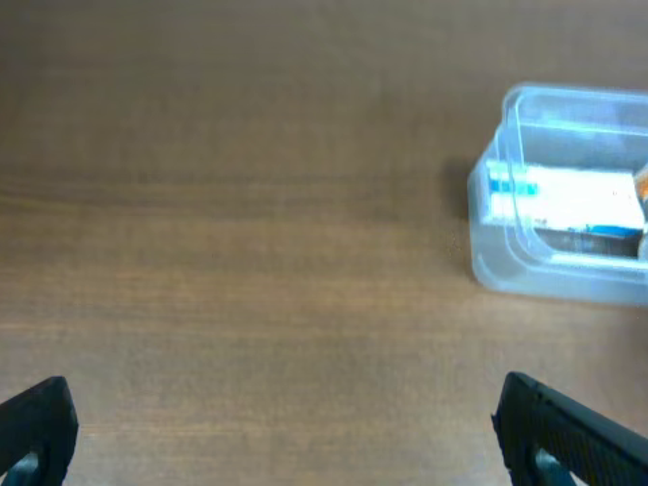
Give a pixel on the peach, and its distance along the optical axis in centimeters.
no peach visible
